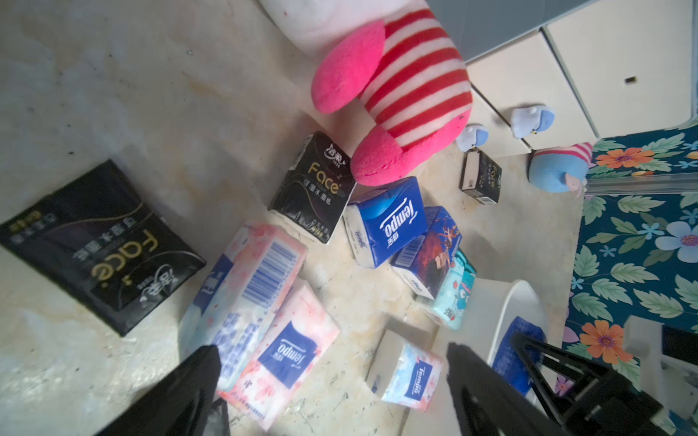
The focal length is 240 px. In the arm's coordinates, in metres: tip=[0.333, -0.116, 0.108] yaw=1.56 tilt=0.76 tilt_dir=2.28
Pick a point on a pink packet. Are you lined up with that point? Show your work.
Pink packet: at (290, 347)
Spot straight below the gripper: (275, 306)
Error right in the image ≈ 0.009 m
Error up in the image ≈ -0.026 m
Image right, in the arm's axes = (cos(yaw), sin(yaw)) = (cos(1.56), sin(1.56)) = (0.011, 1.000)
Image up, in the arm's axes = (-sin(yaw), cos(yaw)) = (-1.000, 0.011)
Move = error right × image right + error up × image up = 0.009 × (0.011, 1.000) + (-0.026) × (-1.000, 0.011) = (0.026, 0.009) m
New position = tip + move = (0.333, -0.116) + (0.026, 0.009) = (0.359, -0.107) m
Distance to move = √(0.026² + 0.009²) = 0.028 m
Lined up (within 0.02 m)? 0.028 ≥ 0.02, so no
